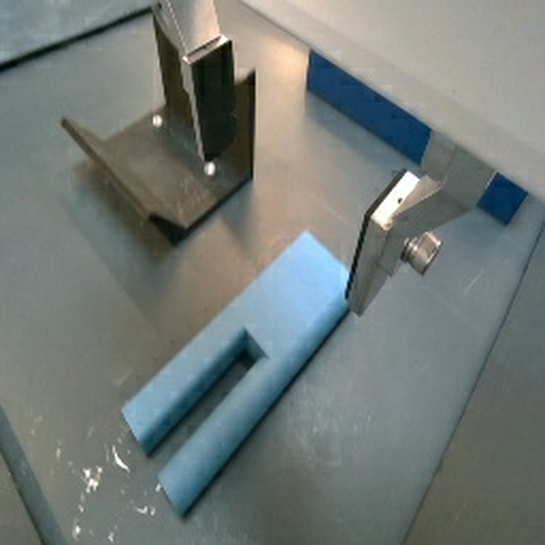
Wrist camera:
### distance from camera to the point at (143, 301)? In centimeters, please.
23.3 centimeters

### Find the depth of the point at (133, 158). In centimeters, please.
29.4 centimeters

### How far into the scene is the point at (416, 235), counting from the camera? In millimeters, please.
99 millimeters

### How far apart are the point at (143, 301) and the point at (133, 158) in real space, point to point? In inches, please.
4.5 inches

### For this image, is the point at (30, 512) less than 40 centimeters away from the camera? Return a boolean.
True

